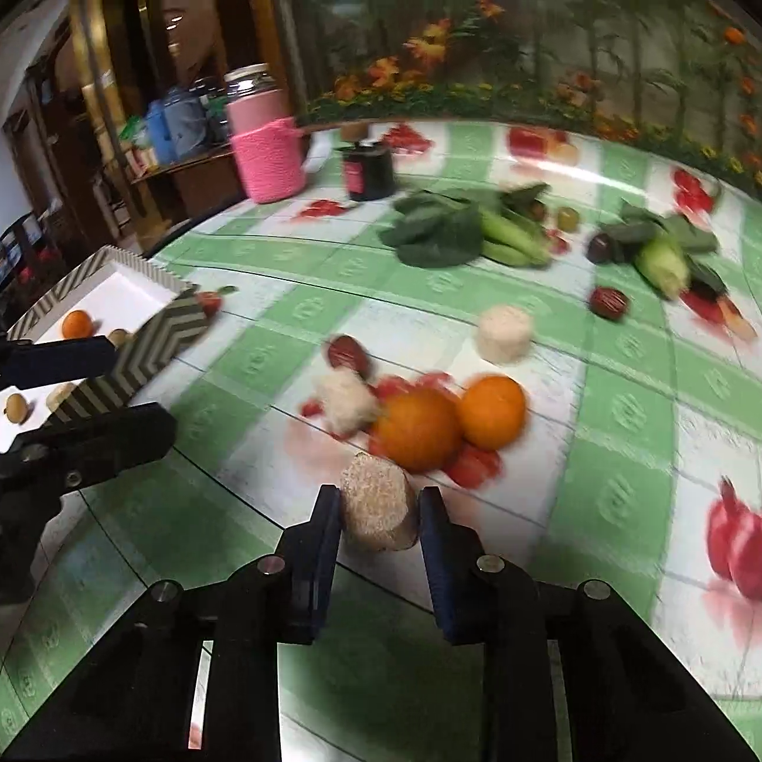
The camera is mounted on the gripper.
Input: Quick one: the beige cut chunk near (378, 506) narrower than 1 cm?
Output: no
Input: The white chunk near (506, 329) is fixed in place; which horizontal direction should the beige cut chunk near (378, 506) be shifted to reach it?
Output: right
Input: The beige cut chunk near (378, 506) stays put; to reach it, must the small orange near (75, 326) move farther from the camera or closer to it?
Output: closer
